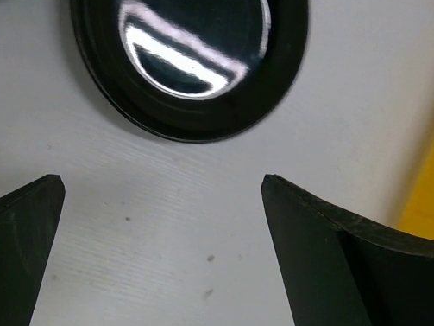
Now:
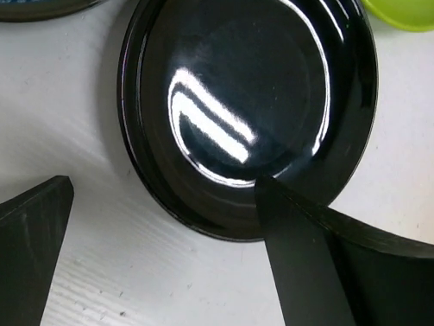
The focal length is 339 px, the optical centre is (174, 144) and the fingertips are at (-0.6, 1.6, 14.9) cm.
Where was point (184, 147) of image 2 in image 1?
[146, 74]
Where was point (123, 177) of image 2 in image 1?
[102, 109]
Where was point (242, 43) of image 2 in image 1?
out of view
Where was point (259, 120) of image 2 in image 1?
[206, 38]
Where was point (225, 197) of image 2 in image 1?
[191, 108]
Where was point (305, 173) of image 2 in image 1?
[256, 76]
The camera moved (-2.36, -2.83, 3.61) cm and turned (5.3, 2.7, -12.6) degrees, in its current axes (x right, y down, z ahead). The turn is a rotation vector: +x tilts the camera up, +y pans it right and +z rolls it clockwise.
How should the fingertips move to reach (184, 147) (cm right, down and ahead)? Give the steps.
Match in image 1: (146, 74)
Lens distortion: small
Without the rotation = (146, 74) rotated by (-5.3, -2.7, 12.6) degrees = (143, 100)
Shift in y = 100 − 147 = -47 px
Pixels from centre = 100 − 144 = -44 px
Depth = (focal length × move down − pixels from centre × move ahead) / shift = (339 × (-2.83) − (-44) × 3.61) / (-47) = (-959.37 − (-158.84)) / (-47) = -800.53 / (-47) = 17.0 cm
Right of the camera = (x − centre x) × depth / focal length = (184 − 174) × 17.0 / 339 = 0.5 cm
Down from the camera = (y − centre y) × depth / focal length = (147 − 144) × 17.0 / 339 = 0.2 cm
From the fingertips = (right, down, depth) − fingertips = (0.5, 0.2, 17.0) − (-0.6, 1.6, 14.9) = (1.1, -1.4, 2.1) cm
Between the fingers? no
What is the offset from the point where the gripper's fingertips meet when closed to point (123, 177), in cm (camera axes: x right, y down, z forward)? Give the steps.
Match in image 1: (102, 109)
Lens distortion: small
Without the rotation = (102, 109) rotated by (-5.3, -2.7, 12.6) degrees = (92, 123)
Shift in y = 123 − 177 = -54 px
Pixels from centre = 123 − 144 = -21 px
Depth = (focal length × move down − pixels from centre × move ahead) / shift = (339 × (-2.83) − (-21) × 3.61) / (-54) = (-959.37 − (-75.81)) / (-54) = -883.56 / (-54) = 16.4 cm
Right of the camera = (x − centre x) × depth / focal length = (123 − 174) × 16.4 / 339 = -2.5 cm
Down from the camera = (y − centre y) × depth / focal length = (177 − 144) × 16.4 / 339 = 1.6 cm
From the fingertips = (right, down, depth) − fingertips = (-2.5, 1.6, 16.4) − (-0.6, 1.6, 14.9) = (-1.9, 0.0, 1.5) cm
Between the fingers? maybe
